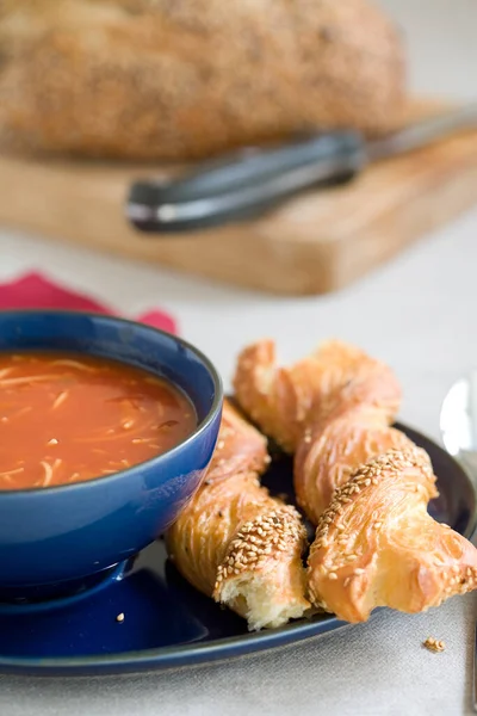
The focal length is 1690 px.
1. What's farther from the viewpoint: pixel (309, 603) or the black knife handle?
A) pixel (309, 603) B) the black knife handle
B) the black knife handle
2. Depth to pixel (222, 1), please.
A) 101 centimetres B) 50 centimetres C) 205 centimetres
A) 101 centimetres
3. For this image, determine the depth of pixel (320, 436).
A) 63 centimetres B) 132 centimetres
A) 63 centimetres
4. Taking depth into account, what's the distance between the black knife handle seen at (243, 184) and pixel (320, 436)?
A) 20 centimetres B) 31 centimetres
B) 31 centimetres
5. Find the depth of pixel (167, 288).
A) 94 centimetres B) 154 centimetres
A) 94 centimetres
